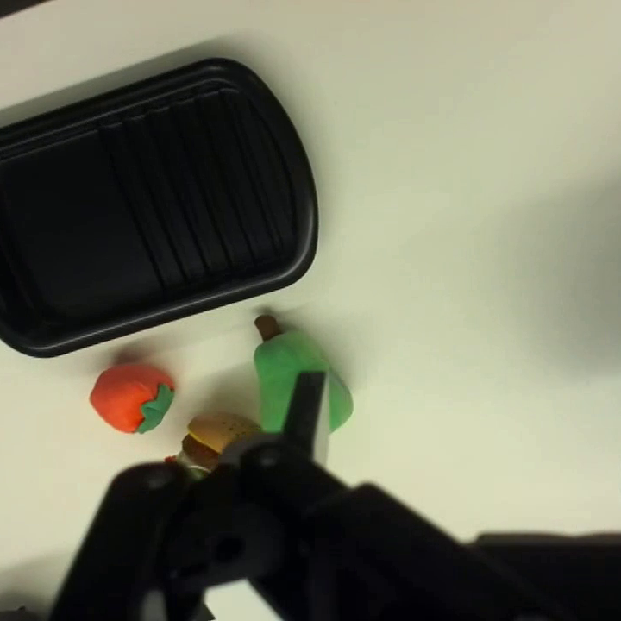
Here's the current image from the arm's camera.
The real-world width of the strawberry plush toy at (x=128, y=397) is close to 0.053 meters.
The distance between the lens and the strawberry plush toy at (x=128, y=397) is 0.439 meters.
